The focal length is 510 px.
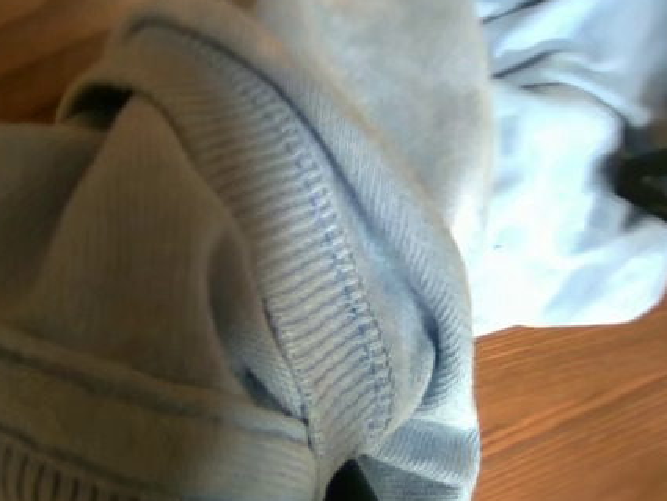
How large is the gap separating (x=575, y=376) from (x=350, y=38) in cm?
27.5

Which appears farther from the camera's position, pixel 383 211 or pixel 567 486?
pixel 567 486

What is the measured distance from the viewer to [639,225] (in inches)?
10.18

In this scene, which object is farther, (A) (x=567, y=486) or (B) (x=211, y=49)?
(A) (x=567, y=486)

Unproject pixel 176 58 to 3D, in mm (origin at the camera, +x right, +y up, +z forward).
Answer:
(-30, 37, 95)

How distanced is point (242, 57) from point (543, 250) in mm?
193

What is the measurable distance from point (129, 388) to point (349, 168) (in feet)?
0.173

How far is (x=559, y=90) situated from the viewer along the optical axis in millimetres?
223

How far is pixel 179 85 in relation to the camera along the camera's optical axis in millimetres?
92

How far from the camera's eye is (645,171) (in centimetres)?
22.7

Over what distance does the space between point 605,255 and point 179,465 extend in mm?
248

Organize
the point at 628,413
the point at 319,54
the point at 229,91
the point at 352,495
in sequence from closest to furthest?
the point at 352,495
the point at 229,91
the point at 319,54
the point at 628,413

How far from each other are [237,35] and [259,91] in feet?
0.044

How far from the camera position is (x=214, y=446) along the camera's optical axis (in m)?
0.064

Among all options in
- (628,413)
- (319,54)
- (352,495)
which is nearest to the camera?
(352,495)

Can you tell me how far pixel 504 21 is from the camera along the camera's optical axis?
8.13 inches

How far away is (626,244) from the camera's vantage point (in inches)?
10.26

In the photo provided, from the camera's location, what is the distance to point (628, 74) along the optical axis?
23.0 cm

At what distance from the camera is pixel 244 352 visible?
2.83 inches

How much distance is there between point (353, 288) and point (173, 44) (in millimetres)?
59

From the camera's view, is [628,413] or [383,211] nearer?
[383,211]

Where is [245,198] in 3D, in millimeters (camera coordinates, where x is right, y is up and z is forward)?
(-15, 9, 84)

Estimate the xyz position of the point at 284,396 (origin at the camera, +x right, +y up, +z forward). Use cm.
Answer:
(-0.7, -2.1, 7.3)
